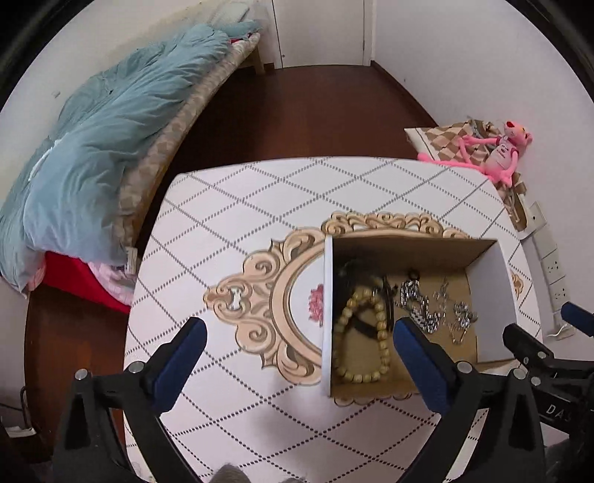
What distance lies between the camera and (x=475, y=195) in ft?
0.889

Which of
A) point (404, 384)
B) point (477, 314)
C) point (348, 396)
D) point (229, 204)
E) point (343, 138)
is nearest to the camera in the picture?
point (348, 396)

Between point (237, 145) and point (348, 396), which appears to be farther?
point (237, 145)

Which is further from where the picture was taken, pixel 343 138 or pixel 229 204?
pixel 343 138

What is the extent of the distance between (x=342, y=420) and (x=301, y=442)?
0.149 feet

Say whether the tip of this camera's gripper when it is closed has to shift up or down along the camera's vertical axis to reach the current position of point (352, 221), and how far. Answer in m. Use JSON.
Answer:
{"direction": "up", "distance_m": 0.071}

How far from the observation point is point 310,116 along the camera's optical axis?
1165 millimetres

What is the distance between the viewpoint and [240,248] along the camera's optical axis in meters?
0.262

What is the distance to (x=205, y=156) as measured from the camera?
3.494 feet

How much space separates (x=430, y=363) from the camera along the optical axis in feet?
0.233

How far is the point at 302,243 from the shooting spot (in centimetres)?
25.8

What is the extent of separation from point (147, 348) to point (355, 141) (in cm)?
115.8

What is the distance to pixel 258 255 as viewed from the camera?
0.256 metres

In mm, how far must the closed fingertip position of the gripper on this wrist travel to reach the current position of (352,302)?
79

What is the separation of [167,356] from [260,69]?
2328mm

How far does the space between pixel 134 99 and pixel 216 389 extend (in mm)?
610

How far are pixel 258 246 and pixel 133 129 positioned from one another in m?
0.394

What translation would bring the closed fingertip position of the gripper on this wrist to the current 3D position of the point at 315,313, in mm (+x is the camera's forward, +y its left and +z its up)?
(90, -17, -26)

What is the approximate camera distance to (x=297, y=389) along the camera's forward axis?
187mm

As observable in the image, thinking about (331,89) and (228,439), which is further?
(331,89)

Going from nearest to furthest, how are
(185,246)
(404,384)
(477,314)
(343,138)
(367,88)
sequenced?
1. (404,384)
2. (477,314)
3. (185,246)
4. (343,138)
5. (367,88)

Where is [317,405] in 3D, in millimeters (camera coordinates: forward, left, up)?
(178, -18, -144)

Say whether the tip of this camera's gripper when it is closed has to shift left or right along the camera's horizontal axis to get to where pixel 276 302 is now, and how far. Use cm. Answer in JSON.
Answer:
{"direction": "left", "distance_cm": 2.2}

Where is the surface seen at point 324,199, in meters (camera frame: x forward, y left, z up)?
(0.285, -0.033, 0.067)

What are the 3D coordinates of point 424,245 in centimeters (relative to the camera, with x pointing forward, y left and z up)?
(17.8, -11.1, 0.6)

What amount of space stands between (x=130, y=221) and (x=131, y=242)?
4.5cm

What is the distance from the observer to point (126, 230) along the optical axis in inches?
14.15
